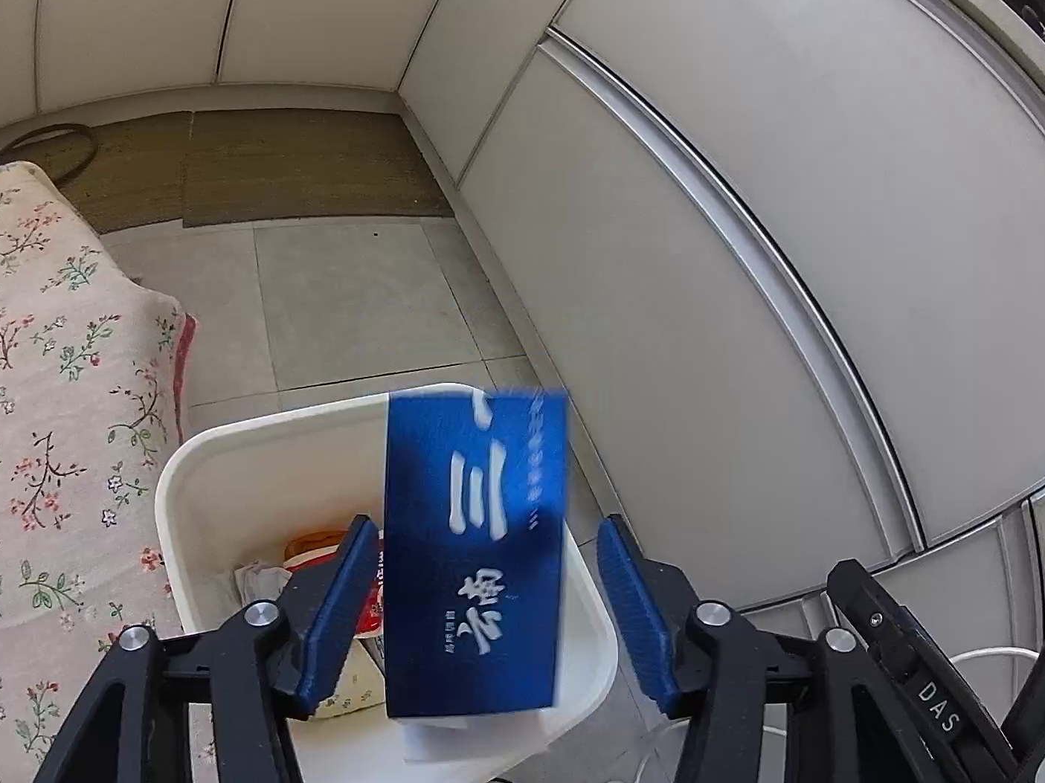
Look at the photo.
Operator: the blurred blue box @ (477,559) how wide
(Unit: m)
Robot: The blurred blue box @ (477,559): about 0.040 m.
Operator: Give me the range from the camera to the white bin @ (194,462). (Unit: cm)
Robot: It's roughly 20.1 cm from the lens.
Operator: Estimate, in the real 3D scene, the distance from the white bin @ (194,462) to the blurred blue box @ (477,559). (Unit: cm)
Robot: Roughly 18.3 cm in a straight line.
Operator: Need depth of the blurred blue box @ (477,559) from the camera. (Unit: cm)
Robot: Its depth is about 9.7 cm.
